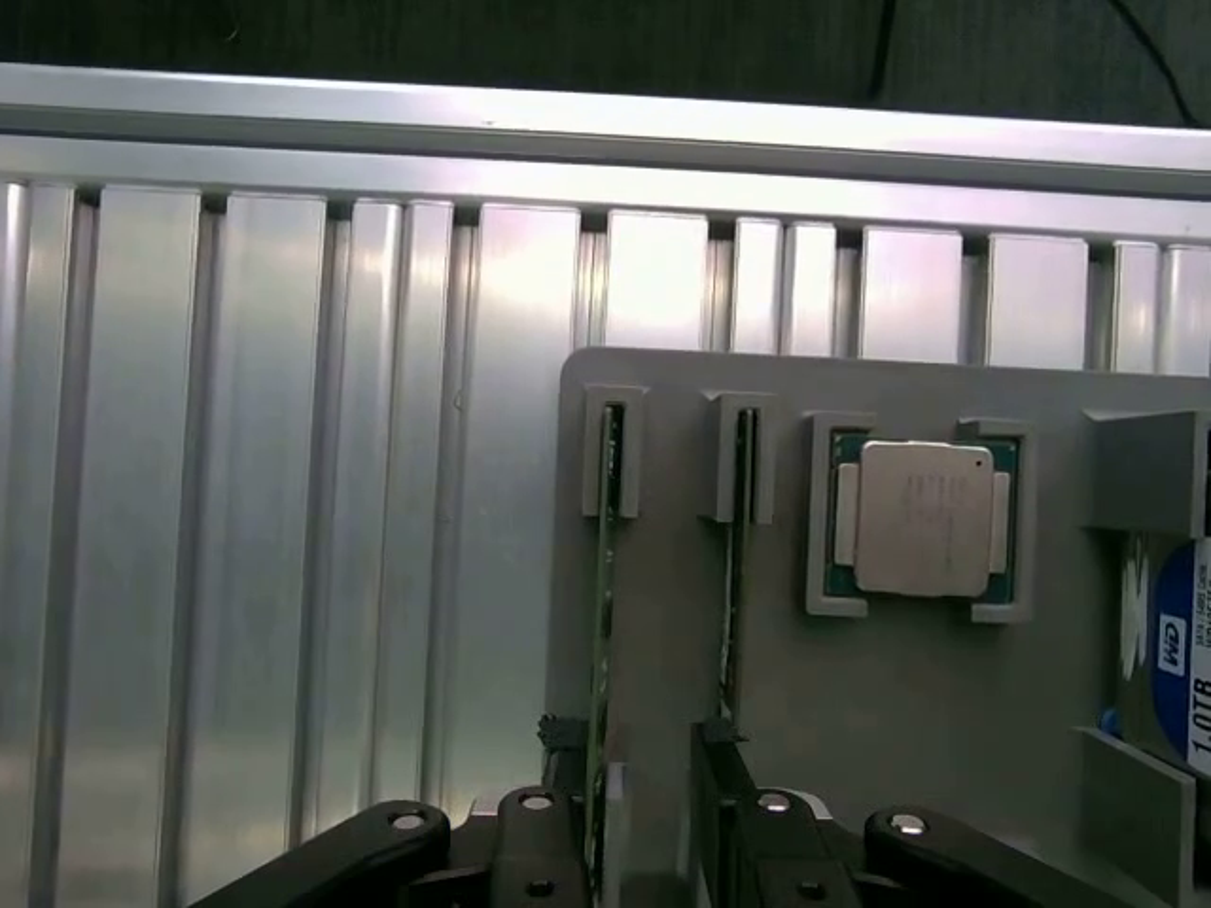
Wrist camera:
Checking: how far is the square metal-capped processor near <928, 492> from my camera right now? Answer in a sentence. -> The depth of the square metal-capped processor near <928, 492> is 20.9 cm.
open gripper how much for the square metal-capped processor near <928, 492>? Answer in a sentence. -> The breadth of the square metal-capped processor near <928, 492> is about 3.8 cm.
